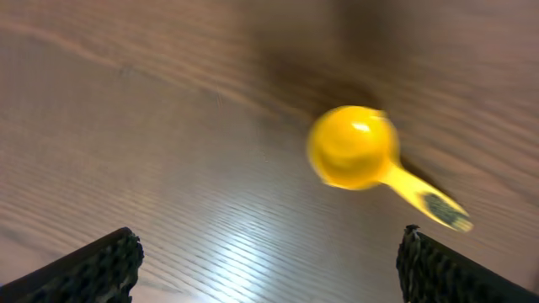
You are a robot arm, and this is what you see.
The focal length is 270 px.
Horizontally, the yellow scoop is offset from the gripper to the right.
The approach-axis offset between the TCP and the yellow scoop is 12.1 cm.
